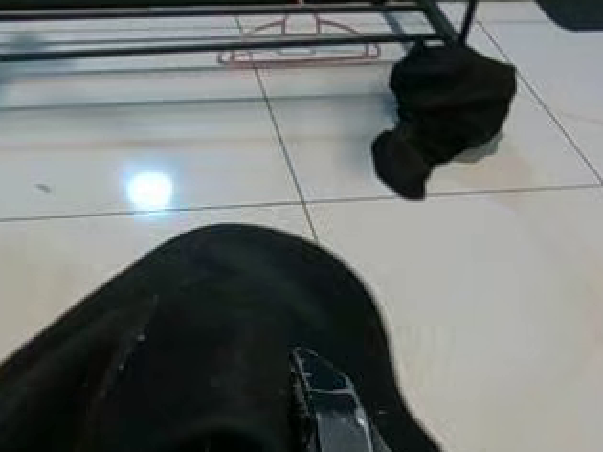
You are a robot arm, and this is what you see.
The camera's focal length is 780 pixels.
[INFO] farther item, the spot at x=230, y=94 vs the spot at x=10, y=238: The spot at x=230, y=94.
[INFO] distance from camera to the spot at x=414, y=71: 136 cm.
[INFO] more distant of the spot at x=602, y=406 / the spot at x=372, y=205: The spot at x=372, y=205.
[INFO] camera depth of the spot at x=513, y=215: 128 cm.
